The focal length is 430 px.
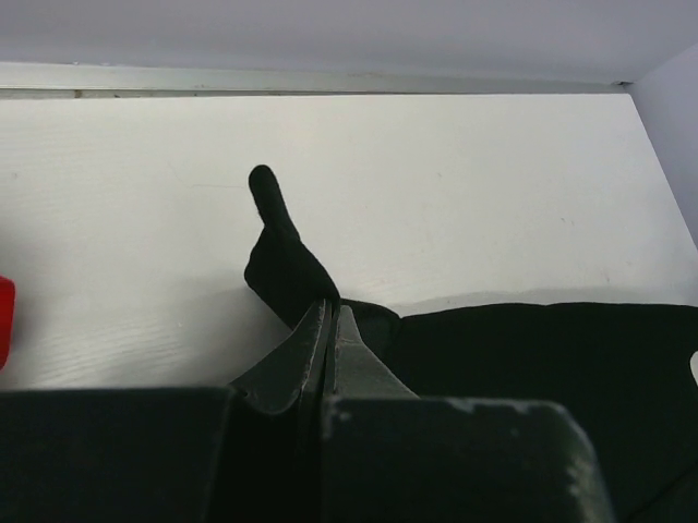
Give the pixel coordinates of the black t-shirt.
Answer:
(278,256)

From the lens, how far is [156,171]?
31.1cm

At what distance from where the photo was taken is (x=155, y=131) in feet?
1.043

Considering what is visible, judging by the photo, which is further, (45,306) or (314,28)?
(314,28)

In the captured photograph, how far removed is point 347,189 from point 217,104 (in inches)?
5.02

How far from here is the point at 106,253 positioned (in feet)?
0.925

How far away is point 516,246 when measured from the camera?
0.459 metres

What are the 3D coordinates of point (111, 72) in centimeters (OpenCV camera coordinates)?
(-17.8, -14.7, 32.1)

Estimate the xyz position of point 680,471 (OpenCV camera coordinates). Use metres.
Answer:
(0.370, 0.228, 0.472)

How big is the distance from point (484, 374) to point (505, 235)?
0.151m

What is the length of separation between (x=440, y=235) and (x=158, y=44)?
28.5cm

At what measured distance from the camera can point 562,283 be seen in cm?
47.6

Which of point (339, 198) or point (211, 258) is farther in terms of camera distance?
point (339, 198)

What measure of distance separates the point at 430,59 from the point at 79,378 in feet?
1.405

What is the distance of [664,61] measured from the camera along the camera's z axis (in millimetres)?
638

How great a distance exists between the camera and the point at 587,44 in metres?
0.507

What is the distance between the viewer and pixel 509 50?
473 millimetres

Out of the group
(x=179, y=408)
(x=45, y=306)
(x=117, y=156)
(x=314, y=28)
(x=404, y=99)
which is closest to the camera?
(x=179, y=408)
